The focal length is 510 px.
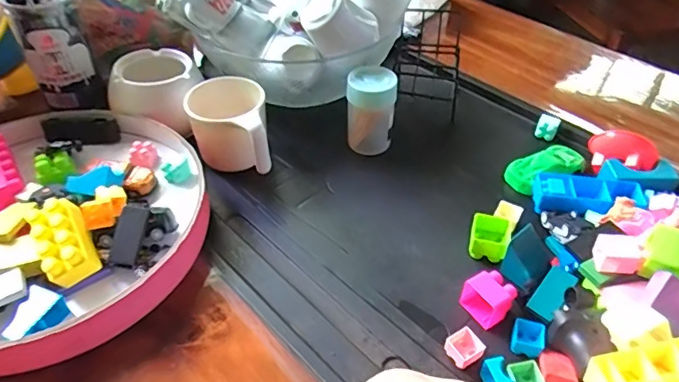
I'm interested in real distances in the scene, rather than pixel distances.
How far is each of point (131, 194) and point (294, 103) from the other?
0.632ft

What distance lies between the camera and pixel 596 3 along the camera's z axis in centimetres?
186.2

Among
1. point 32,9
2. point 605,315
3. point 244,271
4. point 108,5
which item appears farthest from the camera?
point 108,5

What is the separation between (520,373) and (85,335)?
0.30m

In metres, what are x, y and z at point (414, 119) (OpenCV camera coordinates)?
(0.090, -0.086, 0.606)

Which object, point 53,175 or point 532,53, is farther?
point 532,53

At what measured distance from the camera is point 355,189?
510 mm

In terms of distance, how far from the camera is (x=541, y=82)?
0.63 m

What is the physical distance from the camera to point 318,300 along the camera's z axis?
40.8 centimetres

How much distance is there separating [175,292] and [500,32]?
0.56 meters

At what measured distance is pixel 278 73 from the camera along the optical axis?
0.51 metres

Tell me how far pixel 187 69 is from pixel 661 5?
1746 millimetres

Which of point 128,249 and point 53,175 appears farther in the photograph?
point 53,175

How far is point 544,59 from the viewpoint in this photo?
0.67 meters

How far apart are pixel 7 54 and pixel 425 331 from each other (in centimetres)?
51.5

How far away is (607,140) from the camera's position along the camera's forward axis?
0.50 m

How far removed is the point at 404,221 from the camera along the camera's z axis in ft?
1.58

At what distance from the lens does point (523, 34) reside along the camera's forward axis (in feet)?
2.33

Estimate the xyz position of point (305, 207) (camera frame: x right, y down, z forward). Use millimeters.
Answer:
(-33, 16, 484)

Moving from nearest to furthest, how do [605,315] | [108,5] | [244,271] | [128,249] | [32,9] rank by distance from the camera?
[605,315] → [128,249] → [244,271] → [32,9] → [108,5]

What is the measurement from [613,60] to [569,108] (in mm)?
129

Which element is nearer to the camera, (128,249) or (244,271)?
(128,249)

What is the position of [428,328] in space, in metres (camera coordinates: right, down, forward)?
(0.069, 0.106, 0.391)
